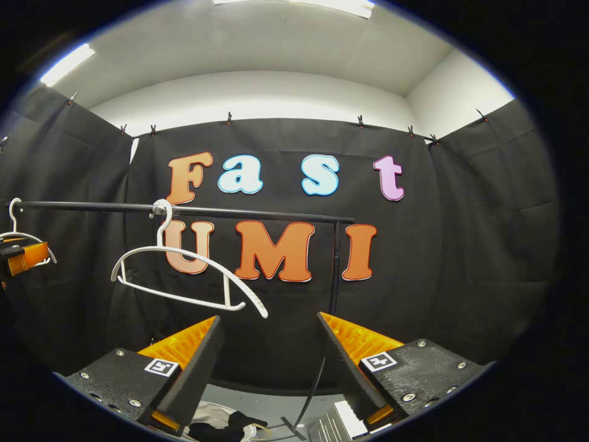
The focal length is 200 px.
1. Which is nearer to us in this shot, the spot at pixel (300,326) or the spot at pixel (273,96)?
the spot at pixel (300,326)
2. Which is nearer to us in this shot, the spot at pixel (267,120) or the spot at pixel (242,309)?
the spot at pixel (242,309)
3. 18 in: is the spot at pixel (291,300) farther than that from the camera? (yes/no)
yes
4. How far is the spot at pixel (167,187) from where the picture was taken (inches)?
approximately 39.2 in
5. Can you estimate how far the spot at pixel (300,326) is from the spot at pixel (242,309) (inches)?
approximately 12.8 in
